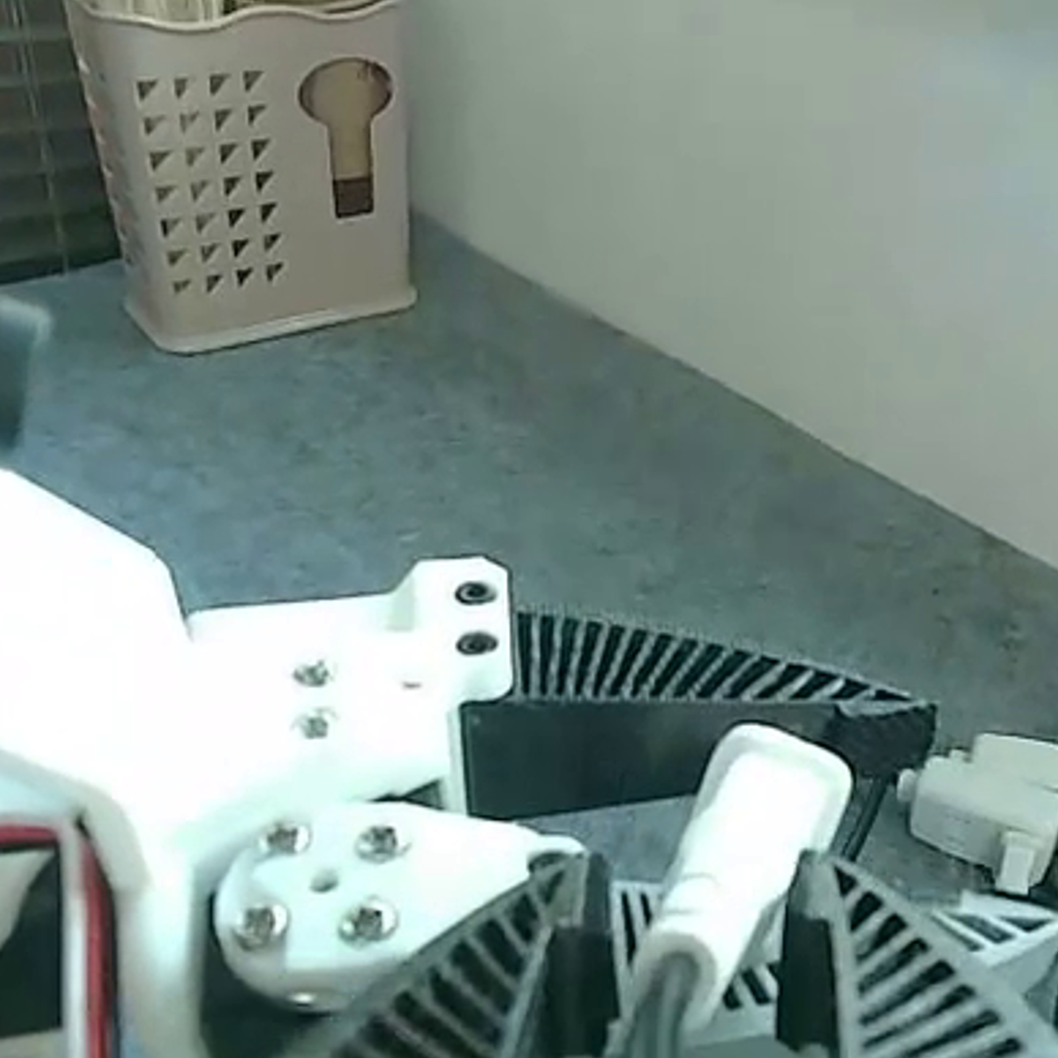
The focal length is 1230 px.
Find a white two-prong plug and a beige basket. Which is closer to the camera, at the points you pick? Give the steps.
White two-prong plug: at (734, 811), depth ≈ 14.2 cm
Beige basket: at (257, 156), depth ≈ 61.8 cm
Compare the depths: 14.2 < 61.8
Answer: white two-prong plug
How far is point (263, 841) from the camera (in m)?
0.135
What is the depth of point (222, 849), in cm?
13.4
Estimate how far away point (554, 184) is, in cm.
71.1
